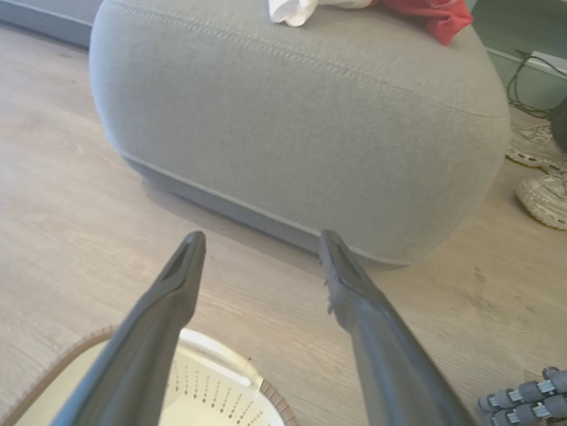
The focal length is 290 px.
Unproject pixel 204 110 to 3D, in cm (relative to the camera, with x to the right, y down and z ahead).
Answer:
(-10.5, -13.5, 37.4)

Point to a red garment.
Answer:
(438, 15)

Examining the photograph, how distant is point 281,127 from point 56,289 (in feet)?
1.38

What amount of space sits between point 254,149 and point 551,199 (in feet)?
2.77

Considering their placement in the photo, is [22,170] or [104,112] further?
[22,170]

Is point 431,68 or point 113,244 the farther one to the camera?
point 113,244

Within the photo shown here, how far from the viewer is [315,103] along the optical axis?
12.94 inches

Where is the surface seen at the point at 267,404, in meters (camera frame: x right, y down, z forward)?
(-0.016, 0.177, 0.269)

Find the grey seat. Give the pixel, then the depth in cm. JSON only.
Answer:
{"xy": [297, 130], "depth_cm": 35.1}

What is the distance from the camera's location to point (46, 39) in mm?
945

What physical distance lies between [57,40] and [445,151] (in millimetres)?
1285

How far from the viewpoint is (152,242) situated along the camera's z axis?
520 mm

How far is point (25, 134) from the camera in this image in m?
0.63

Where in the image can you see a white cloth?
[290, 9]

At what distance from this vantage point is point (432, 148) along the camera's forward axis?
318mm

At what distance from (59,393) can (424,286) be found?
0.58 meters

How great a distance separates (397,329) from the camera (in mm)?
69

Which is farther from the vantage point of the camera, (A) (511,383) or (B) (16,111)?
(B) (16,111)

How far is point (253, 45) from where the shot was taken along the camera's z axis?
1.071 feet

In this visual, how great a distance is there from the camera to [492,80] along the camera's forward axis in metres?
0.34
